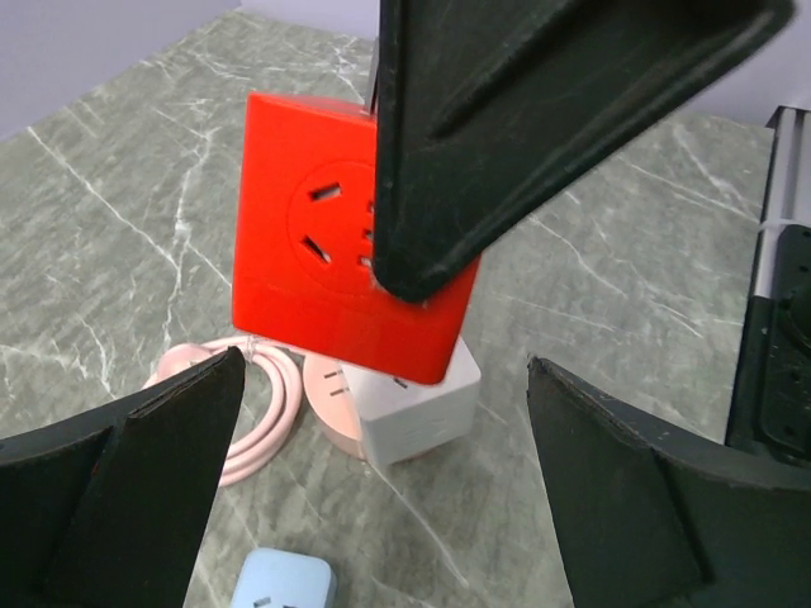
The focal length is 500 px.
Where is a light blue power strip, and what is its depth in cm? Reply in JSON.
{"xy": [276, 579], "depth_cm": 23.2}
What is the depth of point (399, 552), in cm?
26.2
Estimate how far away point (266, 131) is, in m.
0.106
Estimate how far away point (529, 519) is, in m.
0.270
